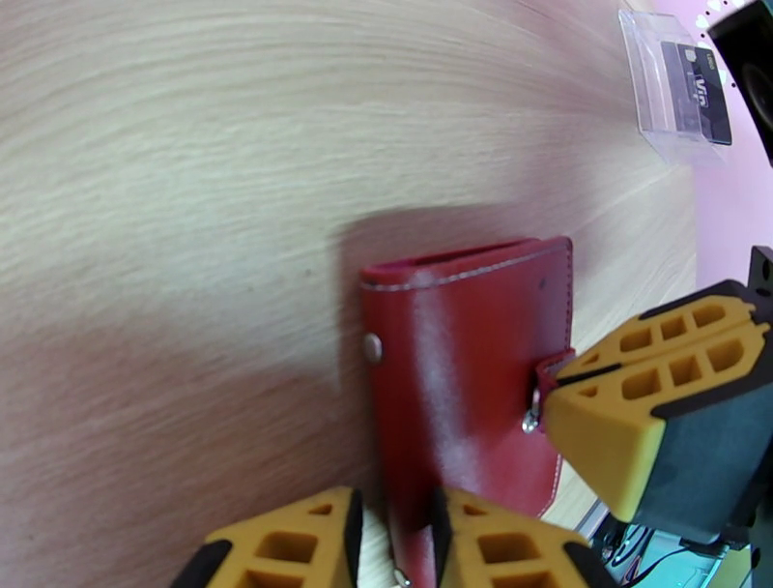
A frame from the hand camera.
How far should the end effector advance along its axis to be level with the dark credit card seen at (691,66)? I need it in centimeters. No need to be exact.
About 20 cm.
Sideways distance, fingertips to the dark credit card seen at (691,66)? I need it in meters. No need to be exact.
0.23 m to the right, approximately.
